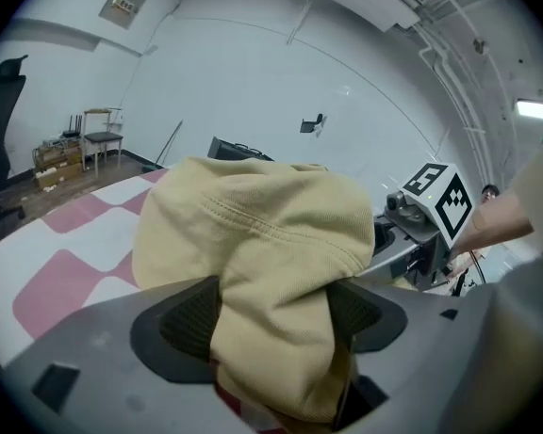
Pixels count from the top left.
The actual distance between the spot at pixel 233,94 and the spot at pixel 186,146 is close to 0.83 m.
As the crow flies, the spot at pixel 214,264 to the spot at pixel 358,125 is 1.94 m.
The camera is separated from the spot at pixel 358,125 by 1.31 m.
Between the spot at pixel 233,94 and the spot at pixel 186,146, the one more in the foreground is the spot at pixel 233,94.
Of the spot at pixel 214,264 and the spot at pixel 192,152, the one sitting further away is the spot at pixel 192,152.
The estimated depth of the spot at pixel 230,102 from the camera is 1.25 m.
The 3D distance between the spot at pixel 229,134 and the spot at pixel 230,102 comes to 0.36 m.
